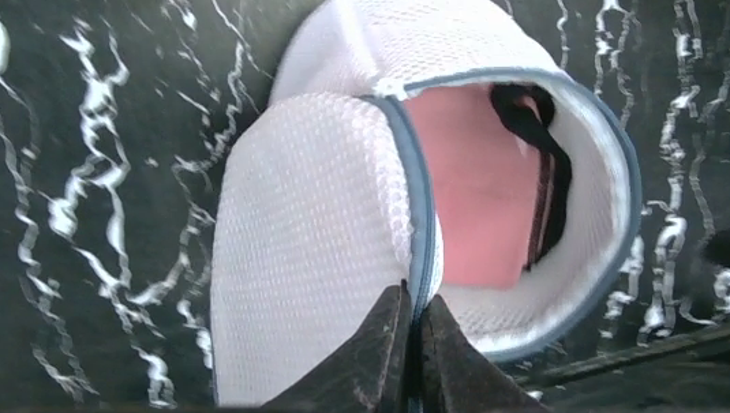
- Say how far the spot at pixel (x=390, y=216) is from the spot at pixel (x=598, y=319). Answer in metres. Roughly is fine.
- ~0.35 m.
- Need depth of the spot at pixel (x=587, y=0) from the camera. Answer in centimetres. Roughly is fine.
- ~38 cm.
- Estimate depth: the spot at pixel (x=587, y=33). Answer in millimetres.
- ~382 mm.
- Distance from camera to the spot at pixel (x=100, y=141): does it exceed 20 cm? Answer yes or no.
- Yes.
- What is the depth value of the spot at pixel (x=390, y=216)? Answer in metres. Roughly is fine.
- ~0.15 m.
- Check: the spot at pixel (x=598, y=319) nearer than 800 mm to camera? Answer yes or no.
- Yes.
